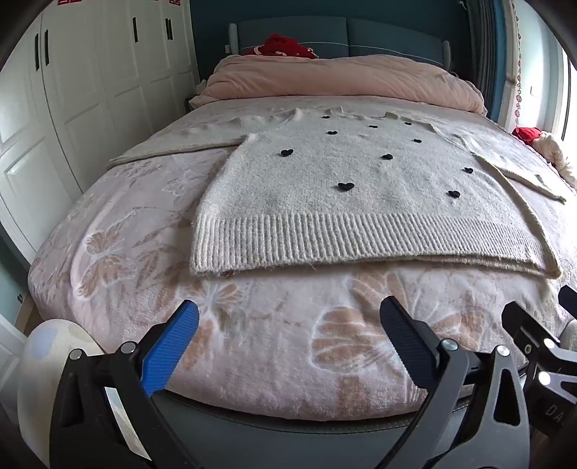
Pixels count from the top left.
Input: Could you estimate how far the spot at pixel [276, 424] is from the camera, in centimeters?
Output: 10.4
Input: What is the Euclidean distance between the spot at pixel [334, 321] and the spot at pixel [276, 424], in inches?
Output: 3.3
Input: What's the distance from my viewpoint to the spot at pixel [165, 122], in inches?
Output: 52.3
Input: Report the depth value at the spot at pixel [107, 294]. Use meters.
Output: 0.161
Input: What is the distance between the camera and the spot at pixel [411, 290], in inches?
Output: 6.0
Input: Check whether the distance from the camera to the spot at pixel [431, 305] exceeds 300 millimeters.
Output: No
